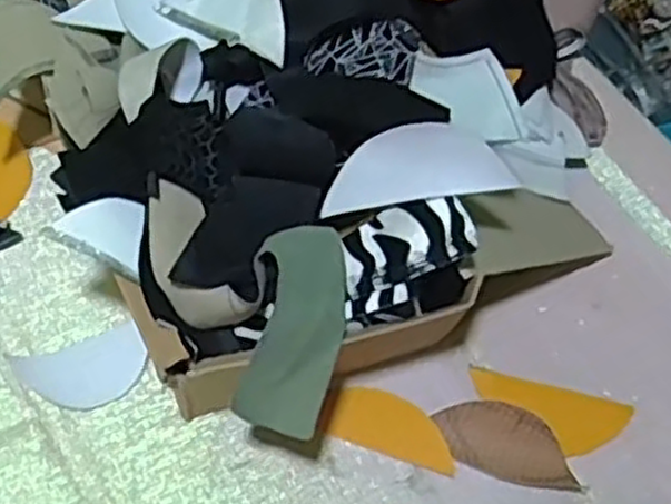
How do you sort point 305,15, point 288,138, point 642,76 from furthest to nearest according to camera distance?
point 642,76 > point 305,15 > point 288,138

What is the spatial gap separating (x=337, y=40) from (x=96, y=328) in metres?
0.248

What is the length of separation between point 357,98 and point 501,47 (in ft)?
0.519

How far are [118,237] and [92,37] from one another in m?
0.160

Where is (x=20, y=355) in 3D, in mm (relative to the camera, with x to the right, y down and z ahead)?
(-208, 69, 556)

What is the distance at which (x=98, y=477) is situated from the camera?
0.532 meters

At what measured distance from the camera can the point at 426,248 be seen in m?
0.492

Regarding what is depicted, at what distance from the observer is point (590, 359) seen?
24.61 inches

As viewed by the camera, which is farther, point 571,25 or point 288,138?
point 571,25

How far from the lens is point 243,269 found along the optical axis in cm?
46.4

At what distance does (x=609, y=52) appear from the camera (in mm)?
866

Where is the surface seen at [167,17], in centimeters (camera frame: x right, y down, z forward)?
(-11.0, -15.4, 54.9)

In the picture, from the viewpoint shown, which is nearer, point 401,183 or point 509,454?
point 401,183

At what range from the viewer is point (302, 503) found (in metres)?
0.545

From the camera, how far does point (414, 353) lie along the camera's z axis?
591 mm

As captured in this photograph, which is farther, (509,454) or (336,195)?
(509,454)

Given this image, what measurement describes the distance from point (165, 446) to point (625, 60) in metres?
0.585

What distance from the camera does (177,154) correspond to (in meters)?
0.471

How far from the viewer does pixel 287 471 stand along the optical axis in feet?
1.810

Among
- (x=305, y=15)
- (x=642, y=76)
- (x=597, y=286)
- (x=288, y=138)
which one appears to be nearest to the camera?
(x=288, y=138)

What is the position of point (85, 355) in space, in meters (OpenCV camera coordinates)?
(-0.166, 0.069, 0.563)

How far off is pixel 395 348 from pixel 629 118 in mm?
268

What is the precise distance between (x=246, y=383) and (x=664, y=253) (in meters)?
0.350
